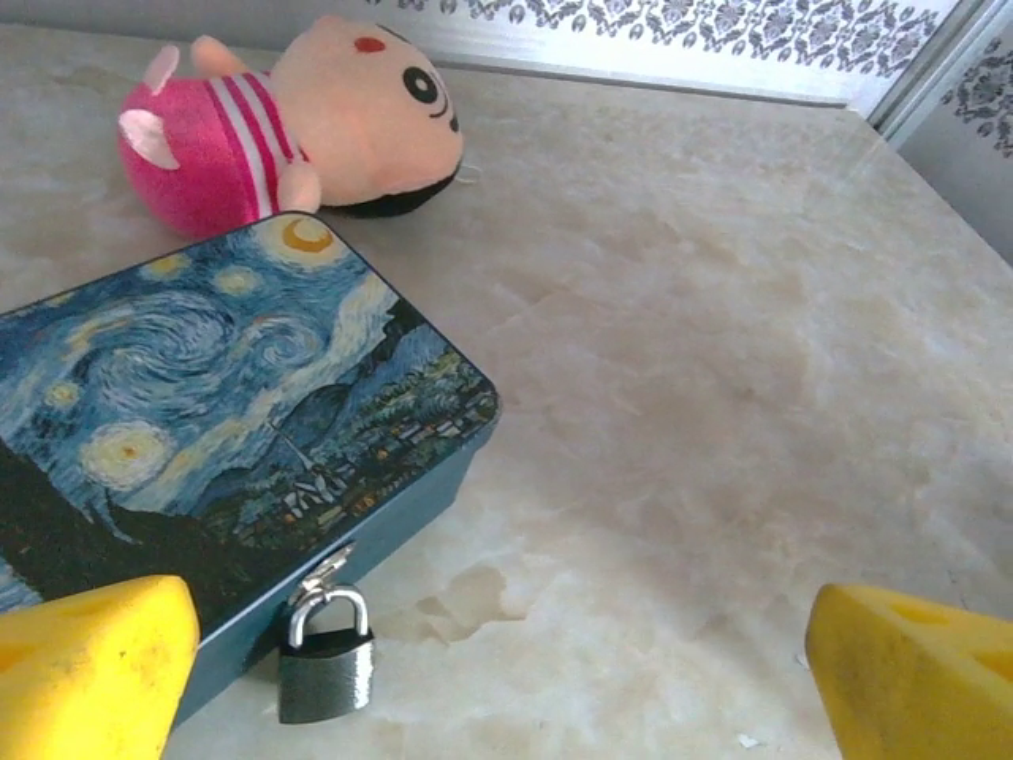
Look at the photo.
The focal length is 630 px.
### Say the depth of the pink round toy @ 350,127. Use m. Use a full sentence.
The distance from the camera to the pink round toy @ 350,127 is 0.311 m.

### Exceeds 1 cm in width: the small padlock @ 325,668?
yes

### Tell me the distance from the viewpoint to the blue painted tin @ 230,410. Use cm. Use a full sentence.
From the viewpoint of this photo, the blue painted tin @ 230,410 is 20.0 cm away.

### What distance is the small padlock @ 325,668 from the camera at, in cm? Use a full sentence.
The small padlock @ 325,668 has a depth from the camera of 20.7 cm.

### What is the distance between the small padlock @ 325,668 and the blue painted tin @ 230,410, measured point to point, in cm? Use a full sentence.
distance from the small padlock @ 325,668 to the blue painted tin @ 230,410 is roughly 9.1 cm

